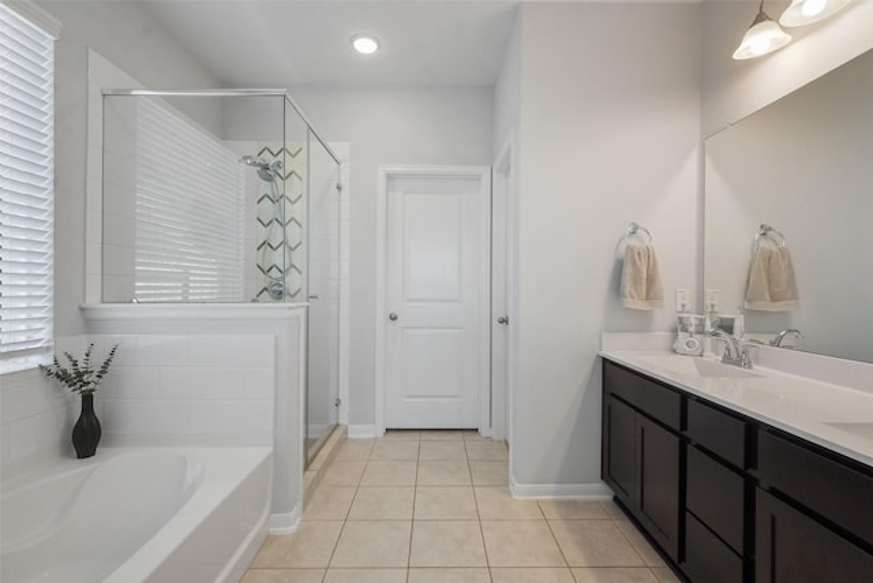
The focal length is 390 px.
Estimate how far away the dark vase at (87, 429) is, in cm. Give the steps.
Edge pixels: (86, 392), (86, 458)
Real span ~ 27.4 cm
Apparent span = 458 - 392 = 66 px
Depth = focal length * real span / apparent span = 390 * 27.4 / 66 = 161.9 cm
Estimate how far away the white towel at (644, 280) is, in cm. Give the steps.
Edge pixels: (642, 242), (641, 310)
Real span ~ 35.0 cm
Apparent span = sqrt((642 - 641)**2 + (310 - 242)**2) = 68 px
Depth = focal length * real span / apparent span = 390 * 35.0 / 68 = 200.7 cm
